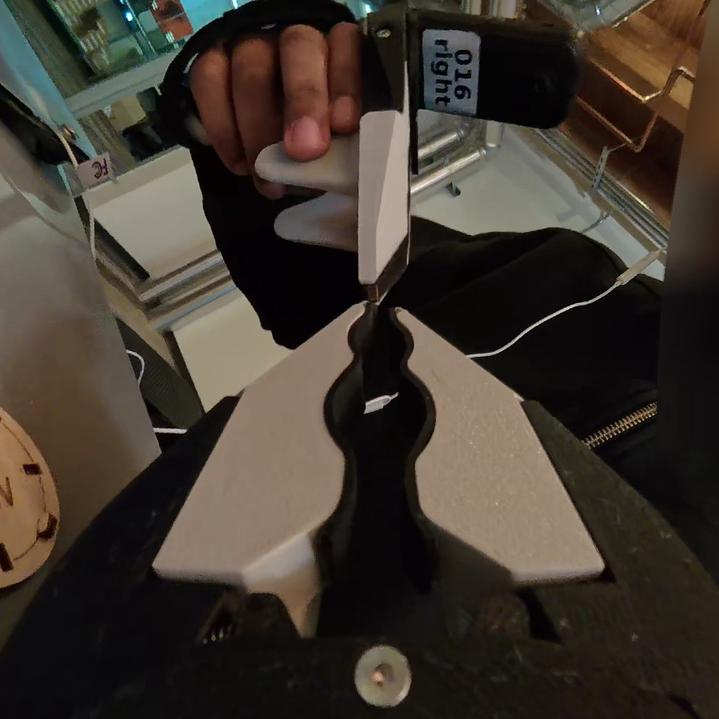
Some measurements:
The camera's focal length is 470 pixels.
foreground pick, point x=480, y=362 vs point x=221, y=452: point x=221, y=452
greater camera distance (point x=473, y=238, point x=553, y=476): point x=473, y=238
measured distance point x=480, y=362 to point x=310, y=213: 160 mm
